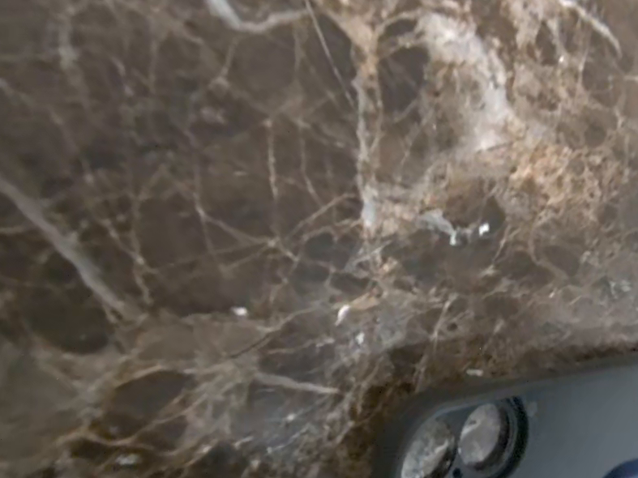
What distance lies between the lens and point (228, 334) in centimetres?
10.6

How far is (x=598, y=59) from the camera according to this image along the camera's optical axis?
0.139 m

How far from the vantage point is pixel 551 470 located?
0.132m

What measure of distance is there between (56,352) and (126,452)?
1.9 centimetres

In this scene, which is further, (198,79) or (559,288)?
(559,288)

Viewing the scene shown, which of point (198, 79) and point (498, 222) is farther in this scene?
point (498, 222)

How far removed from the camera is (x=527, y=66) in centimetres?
13.1

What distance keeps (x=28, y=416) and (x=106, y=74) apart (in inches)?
2.06

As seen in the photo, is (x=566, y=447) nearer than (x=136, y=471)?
No

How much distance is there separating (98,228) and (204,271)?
0.057ft

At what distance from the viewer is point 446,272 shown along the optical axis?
4.82 inches

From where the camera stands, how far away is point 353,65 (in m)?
0.115

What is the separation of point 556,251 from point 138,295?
97 millimetres

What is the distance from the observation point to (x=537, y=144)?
0.432ft

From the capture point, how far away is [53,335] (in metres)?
0.098

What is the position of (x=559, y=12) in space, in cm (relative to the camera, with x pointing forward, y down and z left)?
(13.4, -5.4, -6.2)

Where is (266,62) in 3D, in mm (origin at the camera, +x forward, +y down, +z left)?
(109, -30, 8)

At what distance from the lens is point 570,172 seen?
13.5cm

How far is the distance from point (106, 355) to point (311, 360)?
1.40 inches

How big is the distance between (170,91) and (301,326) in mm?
45

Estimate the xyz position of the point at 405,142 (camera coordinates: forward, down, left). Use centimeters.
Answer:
(11.9, -1.9, -2.0)
